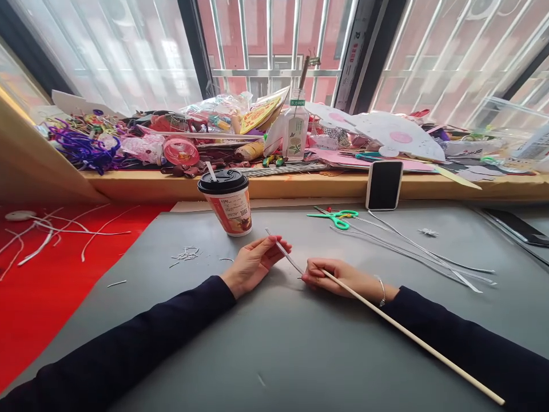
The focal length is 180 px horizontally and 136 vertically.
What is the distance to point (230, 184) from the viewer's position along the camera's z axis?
303 mm

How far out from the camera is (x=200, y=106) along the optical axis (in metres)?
0.76

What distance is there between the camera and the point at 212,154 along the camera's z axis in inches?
23.82

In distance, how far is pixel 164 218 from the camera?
49.8 centimetres

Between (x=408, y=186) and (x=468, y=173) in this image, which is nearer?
(x=408, y=186)

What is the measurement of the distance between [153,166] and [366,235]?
674 millimetres

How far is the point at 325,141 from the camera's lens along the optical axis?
67.0cm

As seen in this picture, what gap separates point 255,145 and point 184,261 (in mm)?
475

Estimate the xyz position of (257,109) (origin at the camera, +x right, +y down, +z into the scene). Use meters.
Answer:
(-0.071, -0.513, 0.749)

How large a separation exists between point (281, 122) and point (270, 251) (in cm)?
49.4

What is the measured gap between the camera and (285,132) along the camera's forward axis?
21.77 inches

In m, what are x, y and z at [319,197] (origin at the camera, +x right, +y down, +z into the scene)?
(0.139, -0.034, 0.554)

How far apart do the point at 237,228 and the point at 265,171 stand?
22.2 cm

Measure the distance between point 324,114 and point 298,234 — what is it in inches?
23.34

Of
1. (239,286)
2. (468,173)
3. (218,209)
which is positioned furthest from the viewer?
(468,173)

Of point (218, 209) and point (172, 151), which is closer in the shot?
point (218, 209)

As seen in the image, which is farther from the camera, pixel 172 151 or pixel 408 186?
pixel 172 151

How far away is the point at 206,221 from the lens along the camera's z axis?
0.49 metres

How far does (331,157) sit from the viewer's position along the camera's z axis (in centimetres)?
58.4

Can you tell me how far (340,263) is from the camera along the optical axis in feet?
0.87

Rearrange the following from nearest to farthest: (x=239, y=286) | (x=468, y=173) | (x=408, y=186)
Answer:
(x=239, y=286), (x=408, y=186), (x=468, y=173)

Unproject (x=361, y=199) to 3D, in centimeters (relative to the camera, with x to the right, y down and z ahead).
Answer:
(26.7, -2.4, 55.5)

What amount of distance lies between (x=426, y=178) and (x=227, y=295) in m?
0.59
